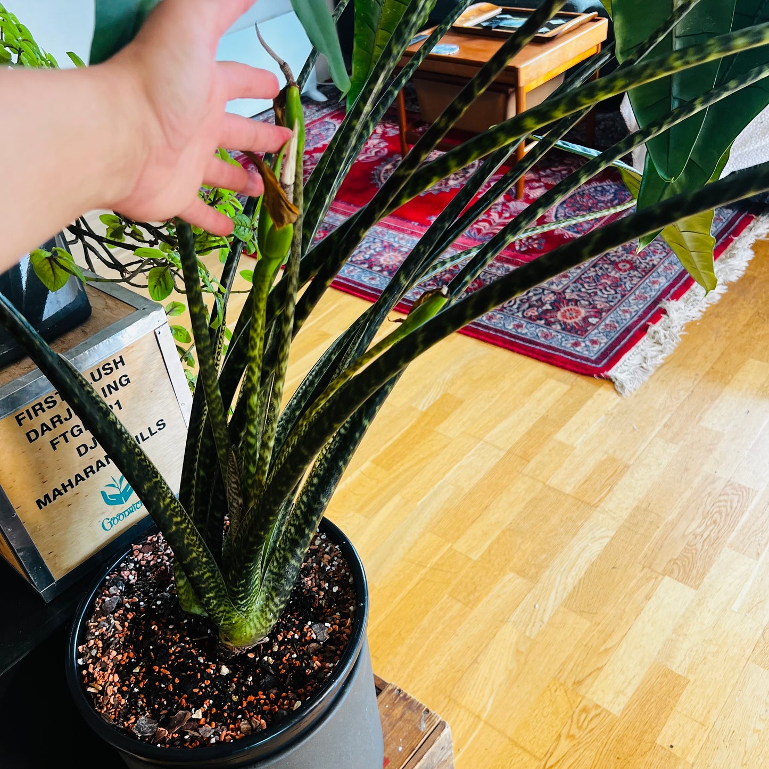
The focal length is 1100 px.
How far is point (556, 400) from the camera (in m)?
2.564
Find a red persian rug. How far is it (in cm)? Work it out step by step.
Position in the image: (573, 302)
Edges: (262, 117), (700, 314)
Span in the image = sqrt((700 - 262)^2 + (314 - 117)^2) = 480 px
Physical span: about 130.0 cm
Depth = focal length * physical span / span in the image = 1100 * 130.0 / 480 = 297.9 cm
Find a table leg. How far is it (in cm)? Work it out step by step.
Position in the image: (523, 143)
Edges: (520, 86), (520, 199)
Span in the image = 199 - 86 = 113 px
Physical span: about 33.2 cm
Depth = focal length * physical span / span in the image = 1100 * 33.2 / 113 = 323.2 cm
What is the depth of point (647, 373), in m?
2.604
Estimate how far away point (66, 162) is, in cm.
108.0
